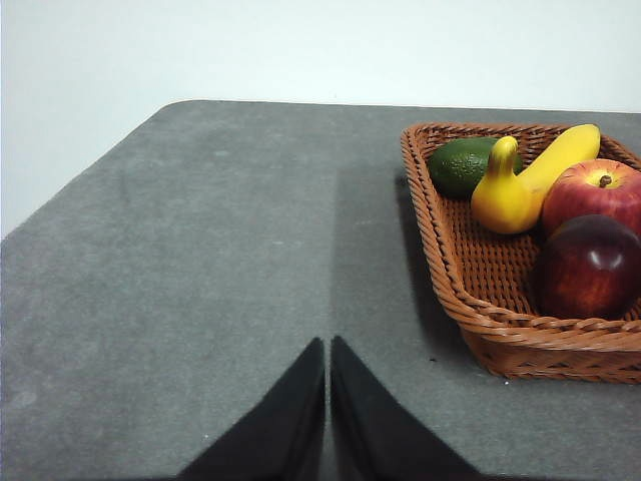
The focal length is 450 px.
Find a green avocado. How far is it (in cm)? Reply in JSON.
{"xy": [462, 163], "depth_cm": 40.3}
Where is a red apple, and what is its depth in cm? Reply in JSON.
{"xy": [598, 190], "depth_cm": 30.7}
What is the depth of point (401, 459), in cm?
7.0
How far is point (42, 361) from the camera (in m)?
0.268
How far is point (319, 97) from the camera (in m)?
0.699
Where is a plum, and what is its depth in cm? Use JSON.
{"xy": [587, 267], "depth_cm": 25.0}
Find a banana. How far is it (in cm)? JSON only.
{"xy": [560, 155], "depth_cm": 37.6}
